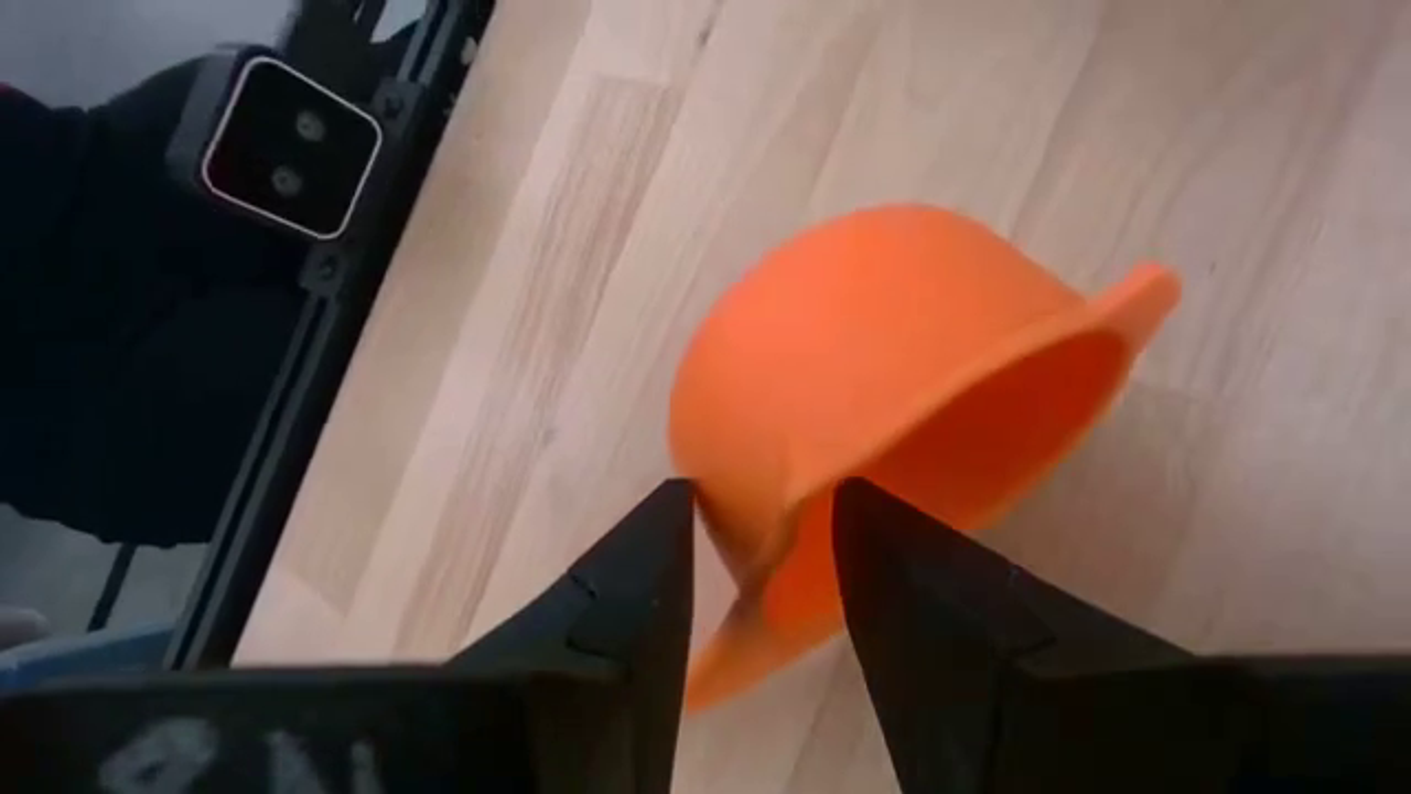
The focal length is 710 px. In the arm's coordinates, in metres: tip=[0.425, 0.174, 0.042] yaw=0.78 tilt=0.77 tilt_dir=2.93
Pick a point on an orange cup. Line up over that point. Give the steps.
Orange cup: at (905, 398)
Where the gripper would land: (774, 516)
Error right in the picture ≈ 0.025 m
Error up in the picture ≈ 0.011 m
Picture right, in the arm's axes = (cos(yaw), sin(yaw)) = (cos(0.78), sin(0.78)) = (0.711, 0.703)
Picture up, in the arm's axes = (-sin(yaw), cos(yaw)) = (-0.703, 0.711)
Move = error right × picture right + error up × picture up = 0.025 × (0.711, 0.703) + 0.011 × (-0.703, 0.711) = (0.010, 0.025) m
Target = tip + move = (0.425, 0.174) + (0.010, 0.025) = (0.435, 0.199) m
Length of the move = √(0.010² + 0.025²) = 0.027 m
Lined up to begin with (within 0.02 m)? 0.027 ≥ 0.02, so no
